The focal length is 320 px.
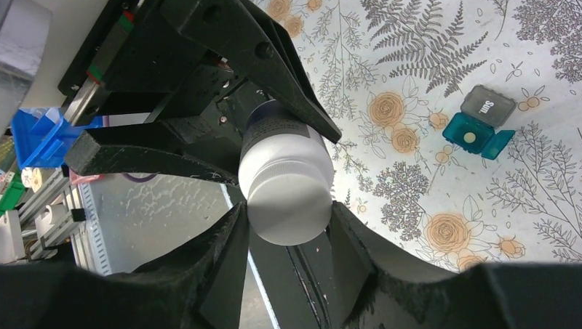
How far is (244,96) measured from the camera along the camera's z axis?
458 mm

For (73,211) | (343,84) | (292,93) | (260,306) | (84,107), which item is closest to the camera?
(84,107)

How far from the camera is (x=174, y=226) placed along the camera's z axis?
52.2 centimetres

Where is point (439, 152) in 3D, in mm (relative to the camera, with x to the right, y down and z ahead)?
(155, -12, 327)

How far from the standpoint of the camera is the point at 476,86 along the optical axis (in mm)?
293

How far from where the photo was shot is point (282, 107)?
0.610 ft

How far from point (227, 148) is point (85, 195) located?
2.040 ft

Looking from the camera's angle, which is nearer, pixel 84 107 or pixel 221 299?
pixel 221 299

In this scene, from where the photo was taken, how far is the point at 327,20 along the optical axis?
400 millimetres

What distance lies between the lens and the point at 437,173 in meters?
0.327

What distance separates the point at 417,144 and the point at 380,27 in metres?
0.143

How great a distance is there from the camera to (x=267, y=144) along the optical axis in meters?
0.152

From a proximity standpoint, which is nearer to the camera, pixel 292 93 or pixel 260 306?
pixel 292 93

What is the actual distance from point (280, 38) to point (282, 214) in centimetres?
10.6

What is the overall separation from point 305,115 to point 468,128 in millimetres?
203

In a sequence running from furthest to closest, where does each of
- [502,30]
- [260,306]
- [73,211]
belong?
1. [73,211]
2. [260,306]
3. [502,30]

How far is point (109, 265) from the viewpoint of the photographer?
0.616 m

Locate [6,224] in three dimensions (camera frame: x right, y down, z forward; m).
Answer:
(-0.709, 0.148, 0.773)

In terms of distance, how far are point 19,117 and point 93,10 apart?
776mm

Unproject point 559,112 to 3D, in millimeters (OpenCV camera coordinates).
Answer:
(240, -46, 279)

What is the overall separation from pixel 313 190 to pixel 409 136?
9.52 inches

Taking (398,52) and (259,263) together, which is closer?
(398,52)

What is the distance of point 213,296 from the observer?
0.072 m
